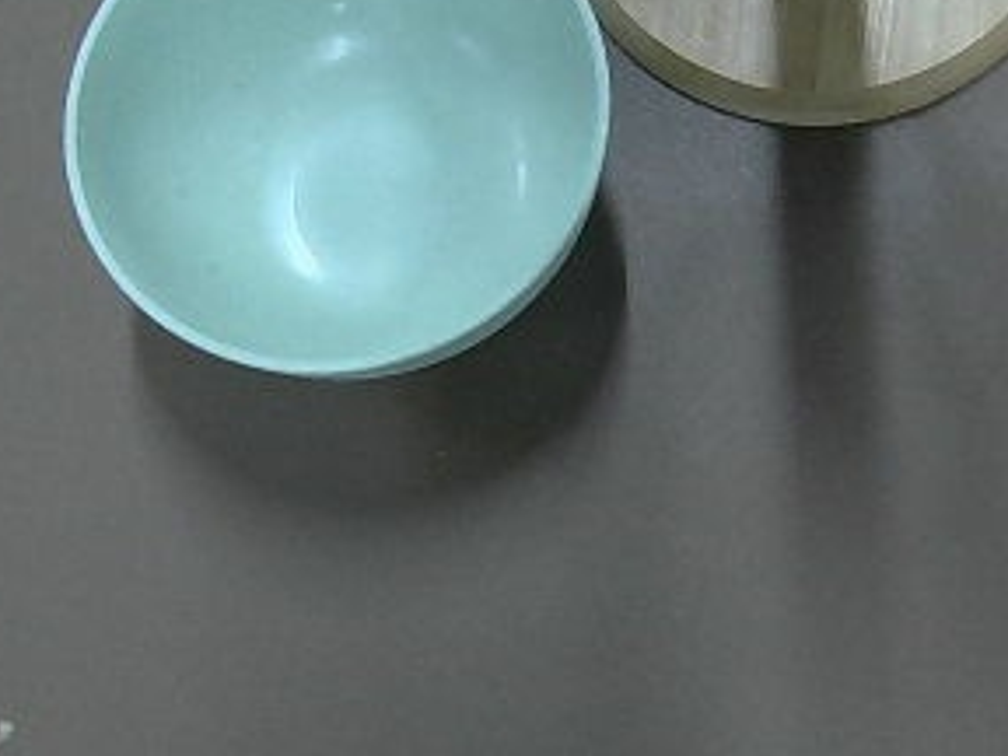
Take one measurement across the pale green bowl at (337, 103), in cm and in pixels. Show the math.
True size ≈ 13.3 cm
Opposite edges: (68, 120), (607, 120)
Size in pixels = 607 - 68 = 539 px
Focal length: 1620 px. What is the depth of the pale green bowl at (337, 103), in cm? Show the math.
Distance = focal length * true size / size in pixels = 1620 * 13.3 / 539 = 40.0 cm
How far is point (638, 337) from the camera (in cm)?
43.9
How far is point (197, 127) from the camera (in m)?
0.425
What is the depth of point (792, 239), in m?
0.443
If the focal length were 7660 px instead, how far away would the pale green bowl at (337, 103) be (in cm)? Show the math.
Distance = focal length * true size / size in pixels = 7660 * 13.3 / 539 = 189.0 cm
